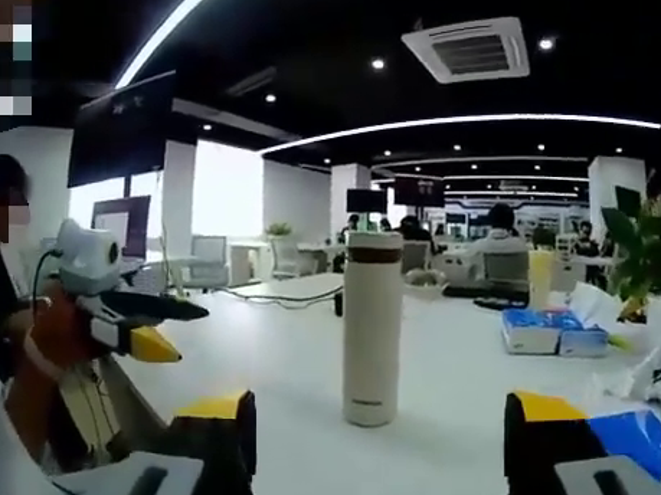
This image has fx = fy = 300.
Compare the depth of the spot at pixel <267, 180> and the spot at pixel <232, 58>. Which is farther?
The spot at pixel <267, 180>
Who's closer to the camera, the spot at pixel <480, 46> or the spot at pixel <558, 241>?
The spot at pixel <480, 46>
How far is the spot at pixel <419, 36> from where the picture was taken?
2.05 meters
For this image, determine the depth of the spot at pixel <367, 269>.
0.30 meters
